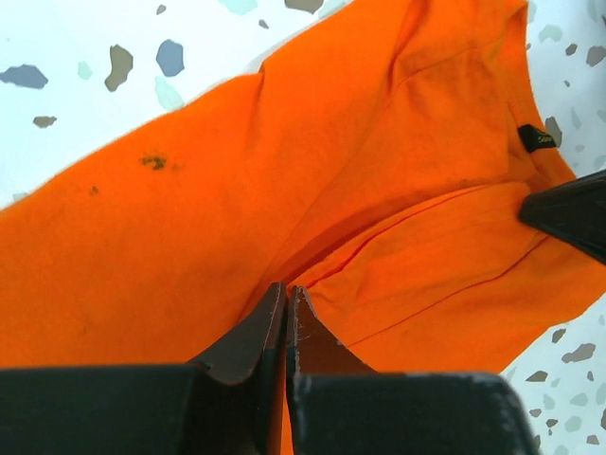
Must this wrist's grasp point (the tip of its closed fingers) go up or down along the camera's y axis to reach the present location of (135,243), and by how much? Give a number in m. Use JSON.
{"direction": "up", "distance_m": 0.019}

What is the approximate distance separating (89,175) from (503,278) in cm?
21.3

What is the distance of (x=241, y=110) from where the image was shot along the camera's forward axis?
0.159 meters

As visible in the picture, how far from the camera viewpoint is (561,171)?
0.228 m

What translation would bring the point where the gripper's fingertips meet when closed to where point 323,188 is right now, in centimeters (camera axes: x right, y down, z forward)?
(1.5, -4.4, 2.0)

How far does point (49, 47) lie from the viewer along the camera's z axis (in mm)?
147

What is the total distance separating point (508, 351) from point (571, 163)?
5.05 inches

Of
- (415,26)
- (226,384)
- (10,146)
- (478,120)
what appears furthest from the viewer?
(478,120)

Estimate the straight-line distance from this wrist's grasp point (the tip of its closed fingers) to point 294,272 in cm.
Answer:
2.8

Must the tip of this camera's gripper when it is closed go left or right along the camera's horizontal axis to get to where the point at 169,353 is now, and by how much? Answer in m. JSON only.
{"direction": "left", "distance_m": 0.053}

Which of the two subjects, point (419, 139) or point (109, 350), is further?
point (419, 139)

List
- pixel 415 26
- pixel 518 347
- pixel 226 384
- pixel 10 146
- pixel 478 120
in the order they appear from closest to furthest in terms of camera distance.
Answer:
pixel 226 384 < pixel 10 146 < pixel 415 26 < pixel 478 120 < pixel 518 347

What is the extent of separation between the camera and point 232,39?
16.8 cm

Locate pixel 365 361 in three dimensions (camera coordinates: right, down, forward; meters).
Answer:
(0.030, 0.069, 0.195)

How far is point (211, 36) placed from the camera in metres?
0.165

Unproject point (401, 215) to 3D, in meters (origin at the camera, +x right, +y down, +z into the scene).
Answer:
(0.046, -0.007, 0.184)

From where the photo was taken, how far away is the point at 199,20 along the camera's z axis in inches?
6.43

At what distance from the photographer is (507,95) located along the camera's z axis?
0.693ft

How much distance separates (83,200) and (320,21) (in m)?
0.137

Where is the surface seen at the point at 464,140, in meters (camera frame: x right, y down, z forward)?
(0.082, -0.047, 0.194)

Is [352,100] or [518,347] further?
[518,347]

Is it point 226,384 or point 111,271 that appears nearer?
point 226,384

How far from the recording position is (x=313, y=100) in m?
0.162

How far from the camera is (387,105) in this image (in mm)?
179

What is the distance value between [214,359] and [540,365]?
0.816 ft

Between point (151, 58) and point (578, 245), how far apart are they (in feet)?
0.703

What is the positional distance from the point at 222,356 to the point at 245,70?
138 mm
